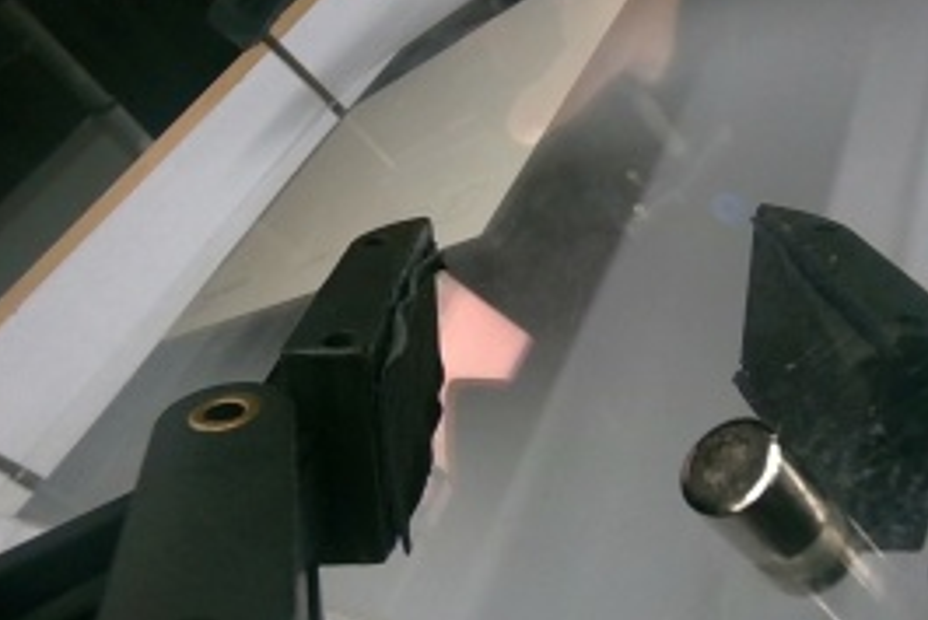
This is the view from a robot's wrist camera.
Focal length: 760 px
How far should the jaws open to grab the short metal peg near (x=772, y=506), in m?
roughly 0.01 m
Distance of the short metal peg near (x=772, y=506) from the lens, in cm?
Depth: 8 cm.
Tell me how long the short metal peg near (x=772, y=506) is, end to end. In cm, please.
I make the short metal peg near (x=772, y=506) about 2 cm.
